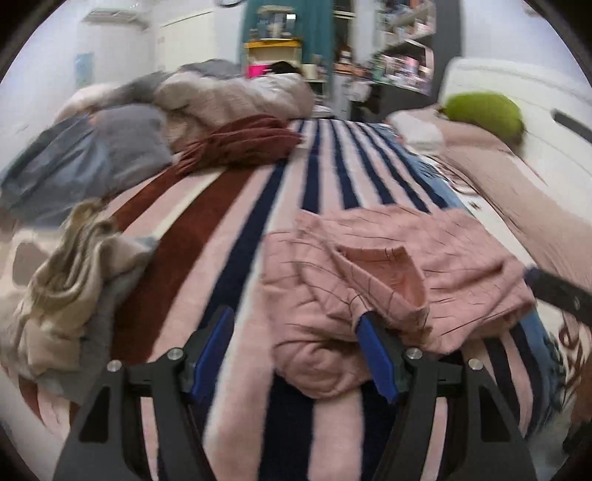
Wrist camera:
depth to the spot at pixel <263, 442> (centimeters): 10.7
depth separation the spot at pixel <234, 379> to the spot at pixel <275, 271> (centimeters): 4.0
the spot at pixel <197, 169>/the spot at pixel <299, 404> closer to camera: spot at pixel <299, 404>
